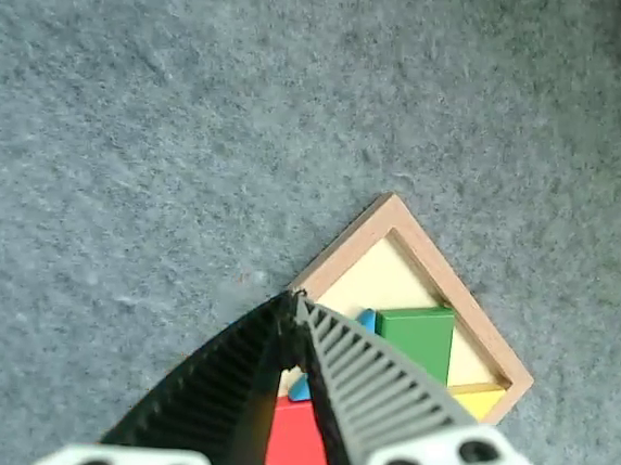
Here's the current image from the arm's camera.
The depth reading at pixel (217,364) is 10.1 cm.
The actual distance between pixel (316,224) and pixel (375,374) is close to 10.5 cm.
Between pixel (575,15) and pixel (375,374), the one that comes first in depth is pixel (375,374).
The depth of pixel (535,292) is 23.7 cm.
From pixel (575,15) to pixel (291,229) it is 16.4 cm.
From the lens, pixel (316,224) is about 19.6 cm away.
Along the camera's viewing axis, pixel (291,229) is 19.3 cm out.
